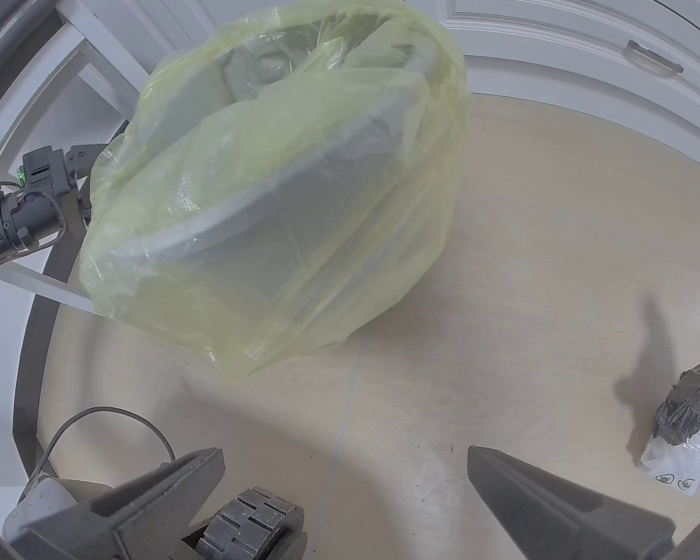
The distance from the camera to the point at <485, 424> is 23.1cm.
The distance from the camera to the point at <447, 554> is 17.7cm.
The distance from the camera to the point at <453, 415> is 24.3cm.
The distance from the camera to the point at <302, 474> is 24.9cm.
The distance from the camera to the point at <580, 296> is 25.3cm.
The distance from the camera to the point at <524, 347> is 25.1cm.
